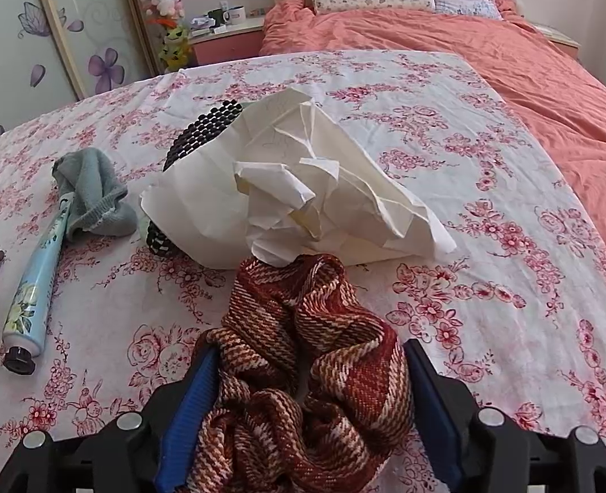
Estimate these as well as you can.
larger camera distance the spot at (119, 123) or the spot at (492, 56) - the spot at (492, 56)
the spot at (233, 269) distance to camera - 0.150 metres
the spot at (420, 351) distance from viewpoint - 0.099 metres
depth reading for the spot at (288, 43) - 1.166 metres
